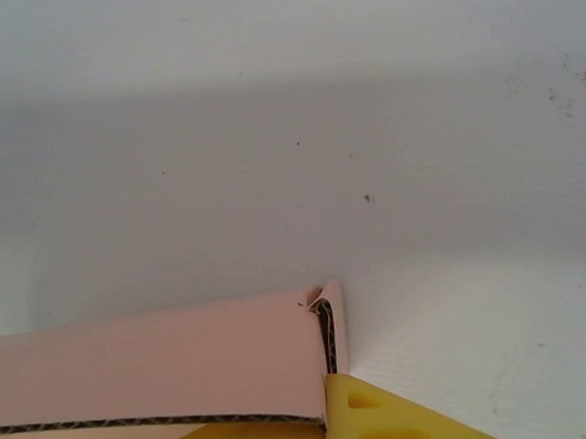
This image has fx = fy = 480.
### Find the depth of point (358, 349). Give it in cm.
19.3 centimeters

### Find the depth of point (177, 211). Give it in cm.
22.6 centimeters

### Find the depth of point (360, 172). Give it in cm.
20.5 centimeters

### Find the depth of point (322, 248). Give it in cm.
20.4 centimeters

